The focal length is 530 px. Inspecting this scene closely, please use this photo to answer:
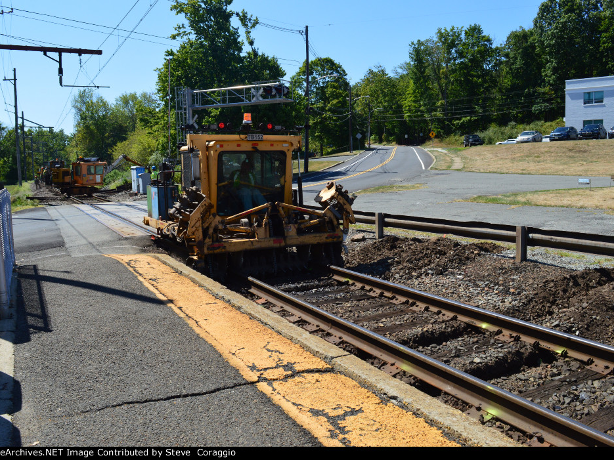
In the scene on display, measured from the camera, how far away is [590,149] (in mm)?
42667

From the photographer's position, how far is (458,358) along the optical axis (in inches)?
240

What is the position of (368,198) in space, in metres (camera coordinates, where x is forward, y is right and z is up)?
(26.37, 3.02, 1.56)

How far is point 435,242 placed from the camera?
12.0 meters

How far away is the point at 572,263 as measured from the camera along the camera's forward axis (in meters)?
10.3

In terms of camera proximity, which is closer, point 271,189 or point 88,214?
point 271,189

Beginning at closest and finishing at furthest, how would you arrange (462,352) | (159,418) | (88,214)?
(159,418) < (462,352) < (88,214)

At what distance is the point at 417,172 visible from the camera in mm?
41714

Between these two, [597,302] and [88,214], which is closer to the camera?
[597,302]

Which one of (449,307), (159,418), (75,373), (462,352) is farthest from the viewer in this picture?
(449,307)

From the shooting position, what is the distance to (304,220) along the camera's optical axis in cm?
1065

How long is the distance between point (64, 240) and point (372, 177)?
27378 mm

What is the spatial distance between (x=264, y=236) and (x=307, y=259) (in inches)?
52.6

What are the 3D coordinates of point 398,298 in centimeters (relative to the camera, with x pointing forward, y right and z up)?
(841, 145, -108)

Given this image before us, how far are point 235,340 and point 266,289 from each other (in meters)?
2.77

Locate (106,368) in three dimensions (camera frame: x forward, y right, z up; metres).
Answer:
(5.24, -1.99, -1.38)

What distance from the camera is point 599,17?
75.7 m

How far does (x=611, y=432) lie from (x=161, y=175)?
33.0 feet

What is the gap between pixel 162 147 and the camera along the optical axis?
53262 mm

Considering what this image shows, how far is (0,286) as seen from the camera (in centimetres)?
700

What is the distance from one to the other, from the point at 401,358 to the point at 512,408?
1420 mm

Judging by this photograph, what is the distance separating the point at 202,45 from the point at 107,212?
1133 inches

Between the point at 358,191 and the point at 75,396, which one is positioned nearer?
the point at 75,396
